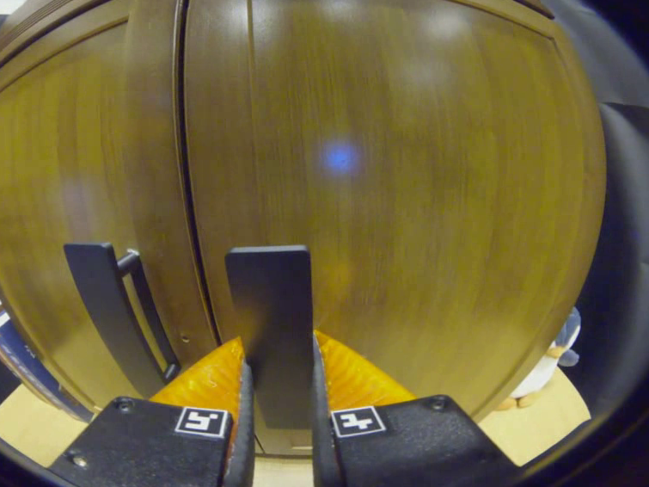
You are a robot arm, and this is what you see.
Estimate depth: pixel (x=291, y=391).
12 centimetres.
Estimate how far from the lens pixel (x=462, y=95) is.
11 centimetres.
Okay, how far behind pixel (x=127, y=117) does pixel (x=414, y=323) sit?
6 centimetres.
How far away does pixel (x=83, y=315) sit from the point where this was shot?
15 centimetres.
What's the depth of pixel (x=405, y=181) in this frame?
12 centimetres.
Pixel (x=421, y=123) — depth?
11 centimetres.
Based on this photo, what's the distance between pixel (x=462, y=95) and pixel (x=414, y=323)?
14 centimetres.
